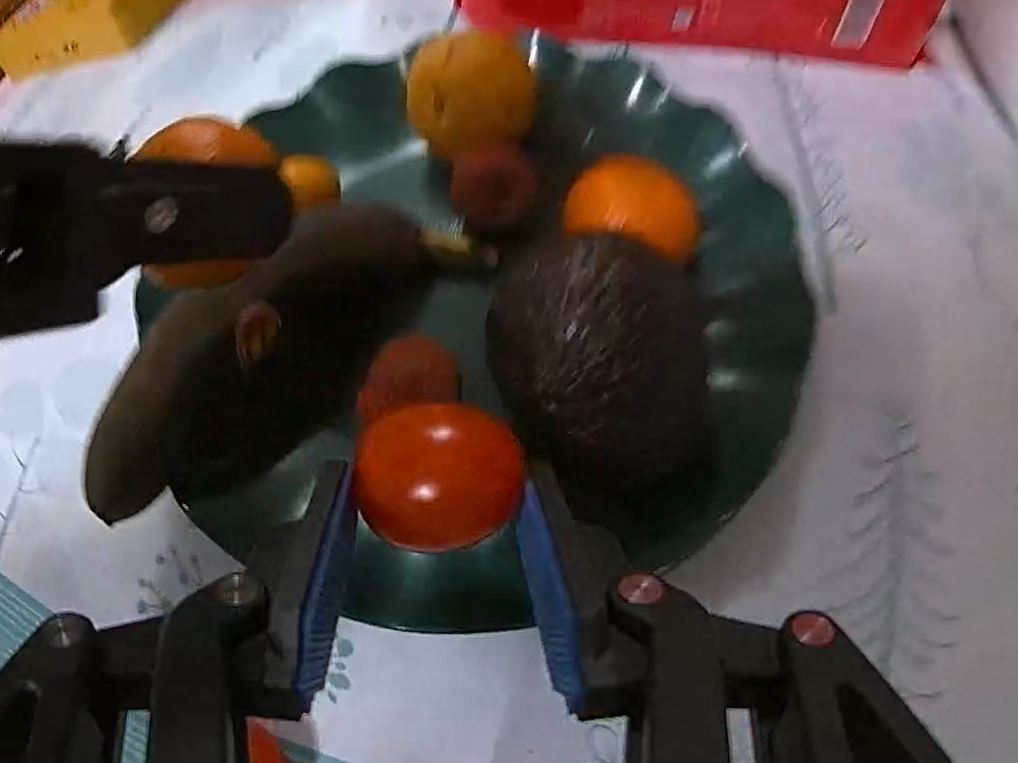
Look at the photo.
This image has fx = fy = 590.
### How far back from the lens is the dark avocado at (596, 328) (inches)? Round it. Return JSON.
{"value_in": 5}

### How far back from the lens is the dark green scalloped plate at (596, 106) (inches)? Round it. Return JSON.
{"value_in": 9}

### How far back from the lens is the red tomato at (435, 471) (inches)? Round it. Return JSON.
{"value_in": 4}

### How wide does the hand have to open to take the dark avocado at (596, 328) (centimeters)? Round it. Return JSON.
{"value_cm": 6}

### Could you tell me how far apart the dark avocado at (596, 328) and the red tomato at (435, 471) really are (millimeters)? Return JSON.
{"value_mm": 51}

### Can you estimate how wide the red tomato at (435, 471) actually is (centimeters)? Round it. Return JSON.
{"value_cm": 3}

